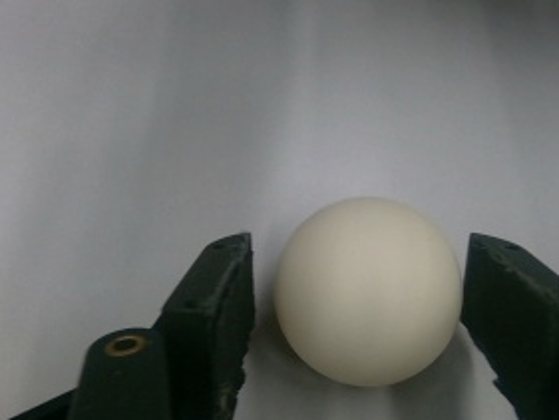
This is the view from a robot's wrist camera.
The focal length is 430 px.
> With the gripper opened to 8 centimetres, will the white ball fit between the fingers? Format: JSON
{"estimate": true}
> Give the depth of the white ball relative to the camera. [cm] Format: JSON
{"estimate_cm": 7.9}
